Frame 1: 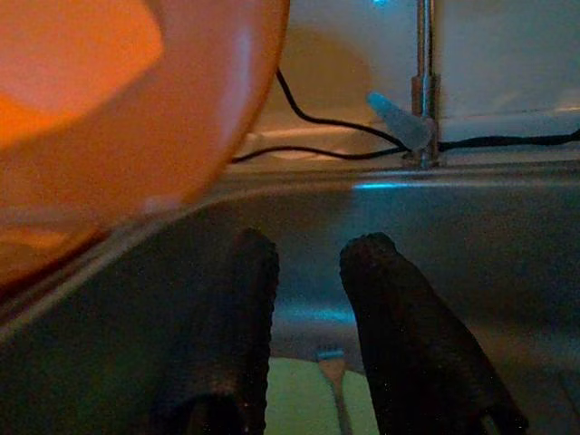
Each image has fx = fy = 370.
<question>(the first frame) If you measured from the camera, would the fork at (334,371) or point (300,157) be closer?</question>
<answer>the fork at (334,371)</answer>
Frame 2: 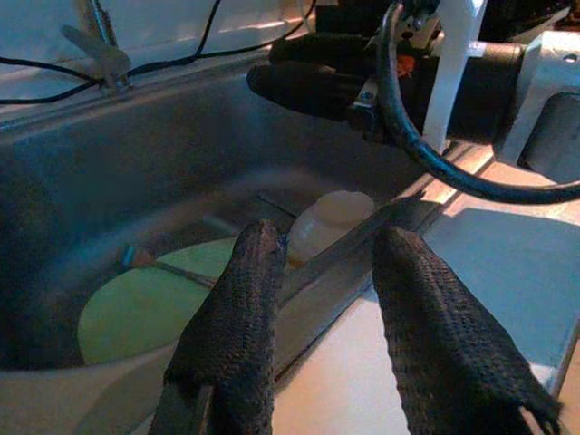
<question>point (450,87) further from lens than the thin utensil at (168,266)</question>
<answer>no</answer>
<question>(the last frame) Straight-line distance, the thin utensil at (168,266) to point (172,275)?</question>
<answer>roughly 1.6 cm</answer>
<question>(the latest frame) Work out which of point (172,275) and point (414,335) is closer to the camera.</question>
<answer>point (414,335)</answer>
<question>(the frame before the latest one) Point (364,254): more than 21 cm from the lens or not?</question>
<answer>no</answer>
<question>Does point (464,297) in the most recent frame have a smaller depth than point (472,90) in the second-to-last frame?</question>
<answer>yes</answer>
